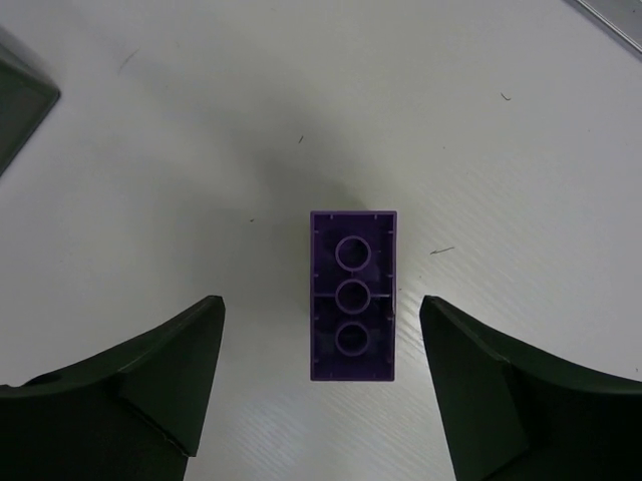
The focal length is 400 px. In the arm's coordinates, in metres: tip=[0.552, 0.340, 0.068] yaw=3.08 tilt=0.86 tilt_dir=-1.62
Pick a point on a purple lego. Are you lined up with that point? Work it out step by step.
Purple lego: pixel (353, 297)
Going straight down, the gripper lands at: (320, 302)
Offset right in the picture ~ 0.012 m
Offset up in the picture ~ 0.003 m
Picture right, in the arm's axes = (cos(yaw), sin(yaw)) = (cos(3.08), sin(3.08)) = (-0.998, 0.062)
Picture up, in the arm's axes = (-sin(yaw), cos(yaw)) = (-0.062, -0.998)
Move = offset right * picture right + offset up * picture up = 0.012 * (-0.998, 0.062) + 0.003 * (-0.062, -0.998) = (-0.012, -0.002) m
New position = tip + move = (0.552, 0.340) + (-0.012, -0.002) = (0.540, 0.338) m
Length of the move = sqrt((-0.012)**2 + (-0.002)**2) = 0.012 m
Lined up (within 0.02 m)? 0.012 < 0.02, so yes
